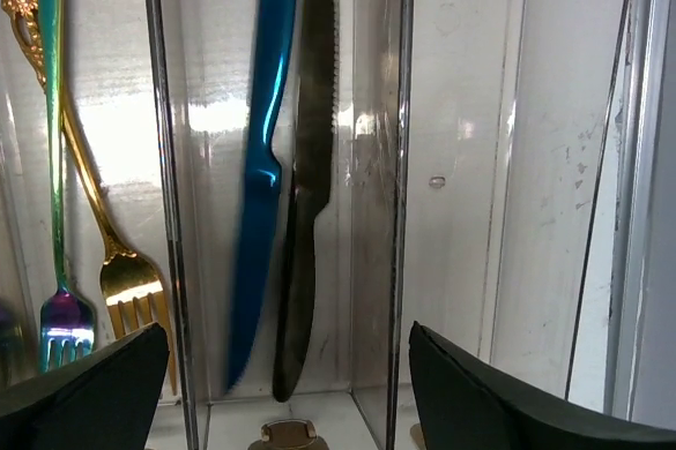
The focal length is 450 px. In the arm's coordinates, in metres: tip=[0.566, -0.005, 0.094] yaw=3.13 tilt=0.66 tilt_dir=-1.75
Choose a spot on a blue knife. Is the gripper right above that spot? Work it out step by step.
Blue knife: at (272, 69)
Where the gripper would land: (274, 282)
Offset right in the image ~ -0.001 m
Offset up in the image ~ 0.095 m
Image right, in the arm's axes = (cos(yaw), sin(yaw)) = (cos(3.13), sin(3.13)) = (-1.000, 0.012)
Image up, in the arm's axes = (-sin(yaw), cos(yaw)) = (-0.012, -1.000)
Move = offset right * image right + offset up * image up = -0.001 * (-1.000, 0.012) + 0.095 * (-0.012, -1.000) = (0.000, -0.095) m
Goal = tip + move = (0.566, -0.005) + (0.000, -0.095) = (0.566, -0.100) m
Distance to move = sqrt(0.000**2 + (-0.095)**2) = 0.095 m
Lined up (within 0.02 m)? 0.095 >= 0.02, so no
